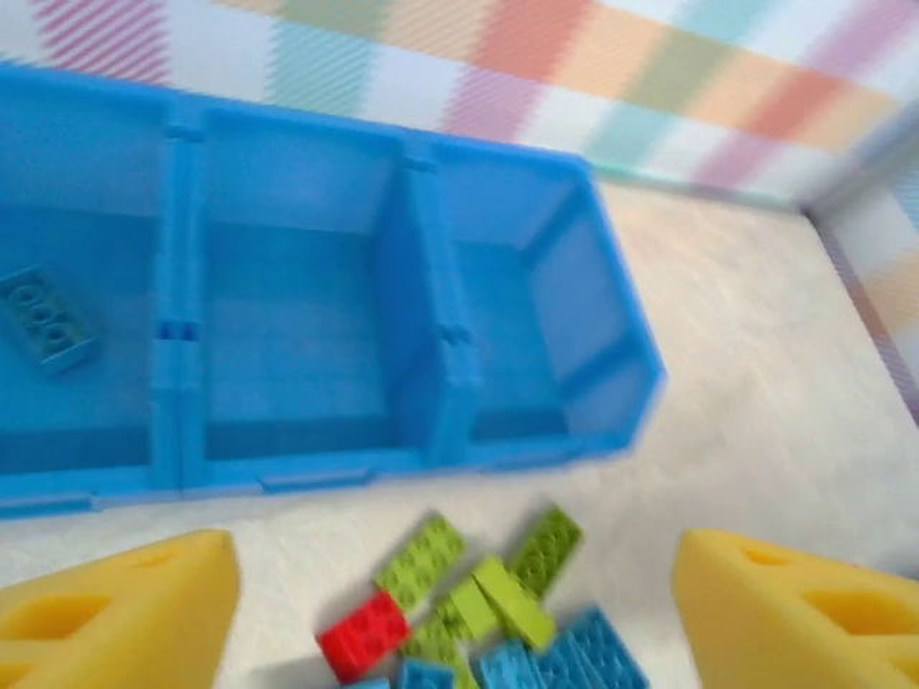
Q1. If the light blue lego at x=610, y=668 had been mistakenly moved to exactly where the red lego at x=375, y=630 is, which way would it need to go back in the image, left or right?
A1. right

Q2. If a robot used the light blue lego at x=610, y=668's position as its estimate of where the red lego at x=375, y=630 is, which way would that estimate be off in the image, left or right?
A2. right

